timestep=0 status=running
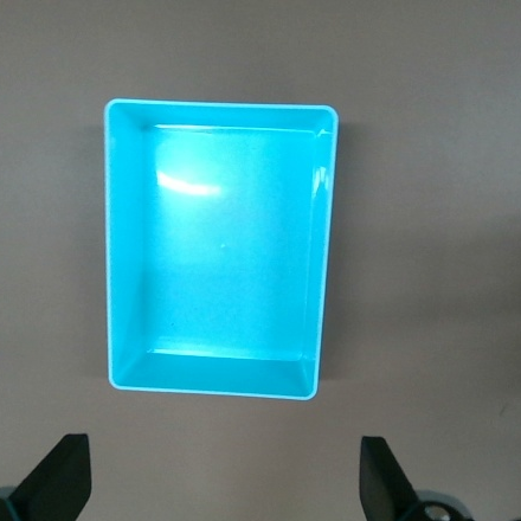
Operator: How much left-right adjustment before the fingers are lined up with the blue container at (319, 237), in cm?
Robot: The arm's lateral step to align the jaws with the blue container at (319, 237) is 8.7 cm right.
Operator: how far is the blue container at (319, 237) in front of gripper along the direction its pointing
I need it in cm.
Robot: The blue container at (319, 237) lies ahead of the gripper tips, along the gripper axis, by 38.6 cm.
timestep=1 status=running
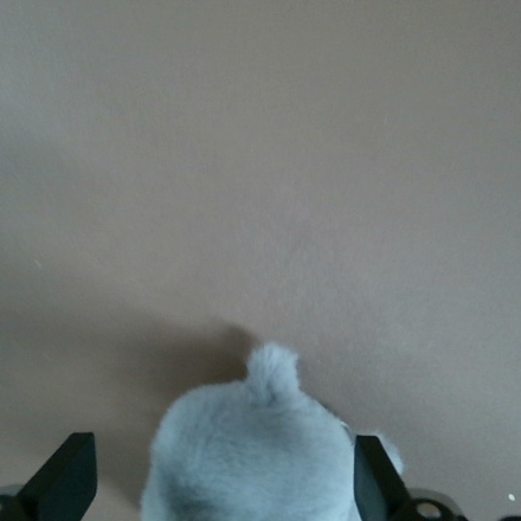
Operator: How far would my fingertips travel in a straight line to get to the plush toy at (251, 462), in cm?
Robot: The plush toy at (251, 462) is located 1.1 cm from the end effector's fingertips.
